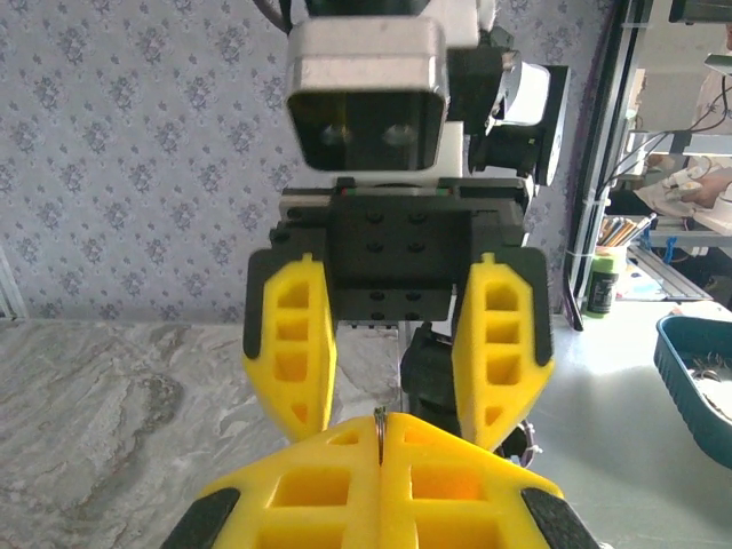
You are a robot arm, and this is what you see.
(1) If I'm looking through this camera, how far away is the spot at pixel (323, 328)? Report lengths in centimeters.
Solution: The camera is 14.5 centimeters from the spot at pixel (323, 328).
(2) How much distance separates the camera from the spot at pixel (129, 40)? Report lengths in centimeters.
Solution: Roughly 64.2 centimeters.
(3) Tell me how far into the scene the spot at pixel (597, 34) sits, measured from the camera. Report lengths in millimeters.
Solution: 619 millimeters from the camera.
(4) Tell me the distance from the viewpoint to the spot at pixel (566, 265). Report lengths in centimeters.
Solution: Approximately 74.5 centimeters.
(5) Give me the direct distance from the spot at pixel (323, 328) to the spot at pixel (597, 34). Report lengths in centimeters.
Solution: Somewhere around 67.7 centimeters.
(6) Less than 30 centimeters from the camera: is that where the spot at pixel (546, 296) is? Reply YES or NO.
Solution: YES.
